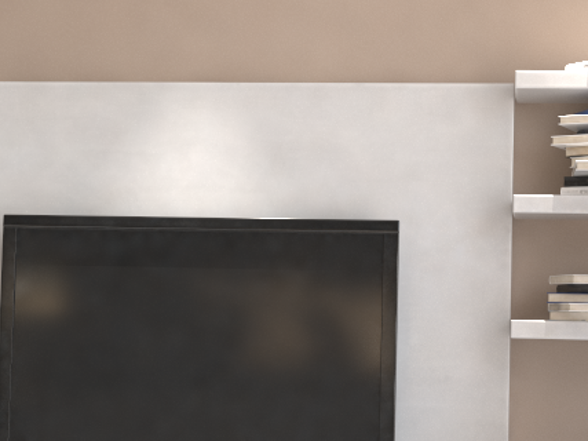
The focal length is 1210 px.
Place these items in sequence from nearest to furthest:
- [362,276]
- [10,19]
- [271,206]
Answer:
1. [362,276]
2. [271,206]
3. [10,19]

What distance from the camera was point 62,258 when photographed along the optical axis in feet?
11.1

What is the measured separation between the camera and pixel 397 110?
3.38 meters

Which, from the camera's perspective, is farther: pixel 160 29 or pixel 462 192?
pixel 160 29

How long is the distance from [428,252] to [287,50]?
716mm

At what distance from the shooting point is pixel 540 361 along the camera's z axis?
3.30 meters

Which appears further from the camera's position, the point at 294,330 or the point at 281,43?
the point at 281,43

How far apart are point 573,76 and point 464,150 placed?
0.39 meters

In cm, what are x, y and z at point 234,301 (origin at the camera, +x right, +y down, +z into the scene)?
(-16, 22, 329)

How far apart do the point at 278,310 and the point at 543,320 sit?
2.32 ft

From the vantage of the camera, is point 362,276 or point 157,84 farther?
point 157,84

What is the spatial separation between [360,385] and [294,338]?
218mm

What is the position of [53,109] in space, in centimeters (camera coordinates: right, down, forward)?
(-69, -32, 358)

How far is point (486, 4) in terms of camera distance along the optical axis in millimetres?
3403

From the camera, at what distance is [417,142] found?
133 inches

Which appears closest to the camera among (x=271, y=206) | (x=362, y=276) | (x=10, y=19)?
(x=362, y=276)

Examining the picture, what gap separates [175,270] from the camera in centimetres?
333

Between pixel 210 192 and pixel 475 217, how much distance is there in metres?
0.76

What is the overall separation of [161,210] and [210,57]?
0.46 metres

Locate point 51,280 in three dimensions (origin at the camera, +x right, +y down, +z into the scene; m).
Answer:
(-0.66, 0.17, 3.40)

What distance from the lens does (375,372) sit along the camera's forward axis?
3.20 metres

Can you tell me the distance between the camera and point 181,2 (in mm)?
3577

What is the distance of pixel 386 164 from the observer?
11.1 feet
